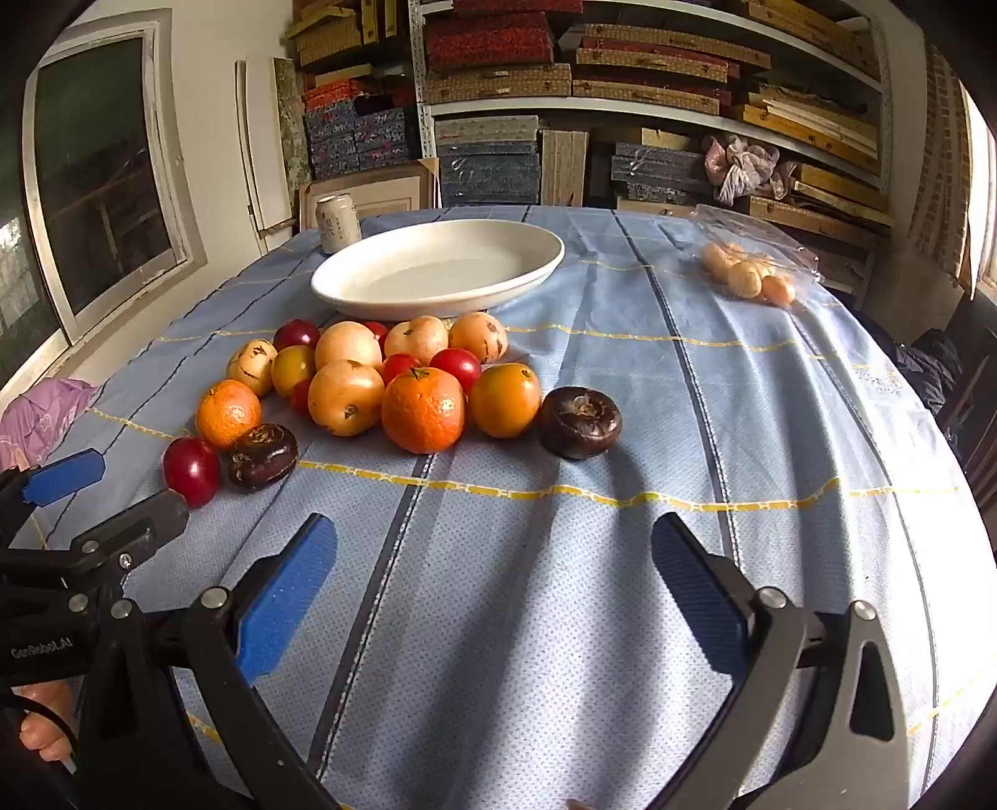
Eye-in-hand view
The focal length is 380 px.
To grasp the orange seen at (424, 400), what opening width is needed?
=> roughly 42 millimetres
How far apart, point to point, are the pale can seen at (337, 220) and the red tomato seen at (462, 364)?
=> roughly 420 millimetres
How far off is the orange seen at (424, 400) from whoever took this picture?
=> roughly 184 millimetres
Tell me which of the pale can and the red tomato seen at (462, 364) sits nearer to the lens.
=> the red tomato
